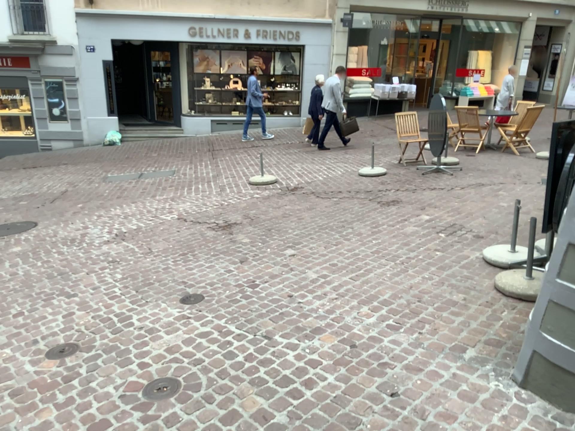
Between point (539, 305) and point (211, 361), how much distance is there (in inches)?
69.2

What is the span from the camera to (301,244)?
4.65 metres

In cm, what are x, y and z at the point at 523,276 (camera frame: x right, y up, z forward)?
(174, -44, 344)

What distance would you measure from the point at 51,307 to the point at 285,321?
6.04ft

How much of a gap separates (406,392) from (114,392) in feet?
4.99

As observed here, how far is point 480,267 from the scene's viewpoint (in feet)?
12.7

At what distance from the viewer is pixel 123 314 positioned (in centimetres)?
344

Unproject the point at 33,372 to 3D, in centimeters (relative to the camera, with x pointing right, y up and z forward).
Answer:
(-145, -92, 278)

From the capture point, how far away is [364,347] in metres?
2.80

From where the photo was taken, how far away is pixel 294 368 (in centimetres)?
264

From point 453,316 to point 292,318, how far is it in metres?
1.06

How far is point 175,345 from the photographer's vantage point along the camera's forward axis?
2.96 m

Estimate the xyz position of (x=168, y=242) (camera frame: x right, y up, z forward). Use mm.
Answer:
(-1194, -279, 4980)

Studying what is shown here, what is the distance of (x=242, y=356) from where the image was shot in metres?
2.79

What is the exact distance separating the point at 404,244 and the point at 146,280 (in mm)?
2370

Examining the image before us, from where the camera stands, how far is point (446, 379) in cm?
245

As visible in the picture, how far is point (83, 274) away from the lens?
430 centimetres

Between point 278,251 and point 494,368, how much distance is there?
2341 millimetres
